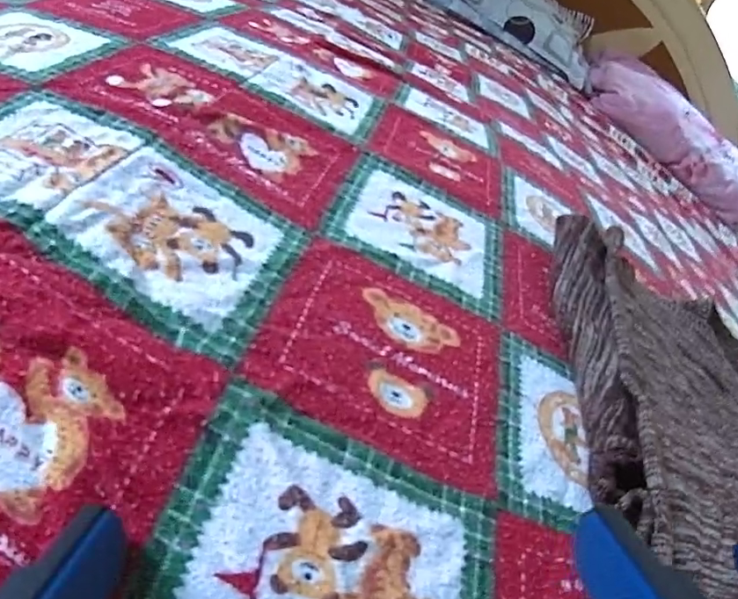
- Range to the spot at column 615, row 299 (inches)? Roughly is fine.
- 10 in, roughly.
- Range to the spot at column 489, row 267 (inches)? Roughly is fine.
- 11 in, roughly.
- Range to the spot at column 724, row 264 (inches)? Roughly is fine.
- 29 in, roughly.
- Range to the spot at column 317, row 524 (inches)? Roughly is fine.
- 5 in, roughly.
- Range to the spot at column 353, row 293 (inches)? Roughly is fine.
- 8 in, roughly.
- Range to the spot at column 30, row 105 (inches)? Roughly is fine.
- 7 in, roughly.
